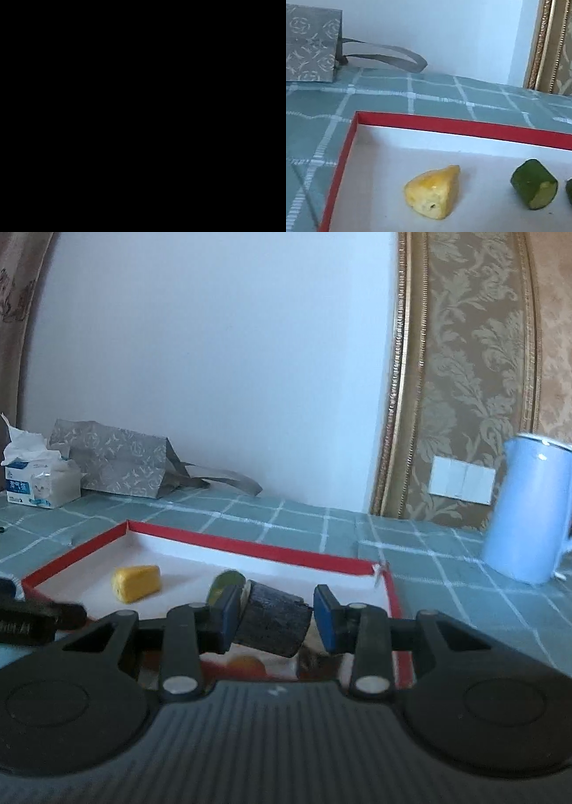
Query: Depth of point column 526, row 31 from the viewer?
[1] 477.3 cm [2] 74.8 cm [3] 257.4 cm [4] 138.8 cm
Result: 2
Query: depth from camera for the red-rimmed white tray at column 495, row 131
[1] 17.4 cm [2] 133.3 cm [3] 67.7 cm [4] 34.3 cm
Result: 4
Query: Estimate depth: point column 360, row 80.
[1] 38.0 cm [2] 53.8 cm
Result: 2
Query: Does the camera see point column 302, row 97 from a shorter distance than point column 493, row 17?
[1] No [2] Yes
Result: 2
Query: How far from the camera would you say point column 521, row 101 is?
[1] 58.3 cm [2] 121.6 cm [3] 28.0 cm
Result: 1
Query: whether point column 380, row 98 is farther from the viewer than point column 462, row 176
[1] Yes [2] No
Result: 1
